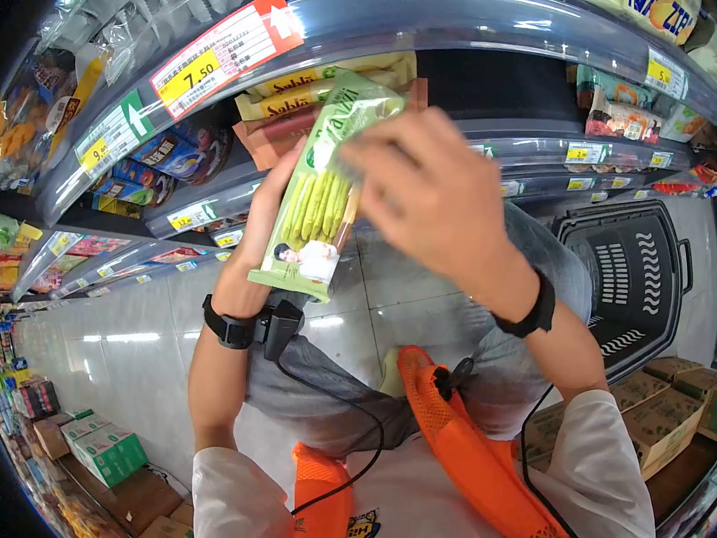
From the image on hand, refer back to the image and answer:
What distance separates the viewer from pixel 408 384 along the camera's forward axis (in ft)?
1.48

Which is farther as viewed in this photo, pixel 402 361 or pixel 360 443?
pixel 402 361

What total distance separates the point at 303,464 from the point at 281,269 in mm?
317

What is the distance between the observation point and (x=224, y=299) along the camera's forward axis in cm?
23.8

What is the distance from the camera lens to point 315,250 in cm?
22.0

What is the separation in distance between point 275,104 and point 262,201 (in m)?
0.14

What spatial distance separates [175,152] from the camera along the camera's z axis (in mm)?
243

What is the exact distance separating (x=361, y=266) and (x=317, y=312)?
7.40 inches

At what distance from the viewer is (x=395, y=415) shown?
445 mm

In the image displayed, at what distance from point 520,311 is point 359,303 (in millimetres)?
618

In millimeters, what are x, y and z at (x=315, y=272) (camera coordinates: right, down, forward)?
(-36, 2, 226)

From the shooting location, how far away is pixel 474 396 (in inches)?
15.25

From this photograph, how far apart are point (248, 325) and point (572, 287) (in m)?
0.36

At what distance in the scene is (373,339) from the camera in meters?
0.80

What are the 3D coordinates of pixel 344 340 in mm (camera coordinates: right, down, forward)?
(-43, 212, 803)

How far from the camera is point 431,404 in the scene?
36.5 cm

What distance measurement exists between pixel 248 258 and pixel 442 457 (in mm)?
314

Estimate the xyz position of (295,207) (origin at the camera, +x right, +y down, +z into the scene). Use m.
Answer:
(-0.049, -0.048, 0.207)

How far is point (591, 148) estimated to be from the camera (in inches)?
10.71
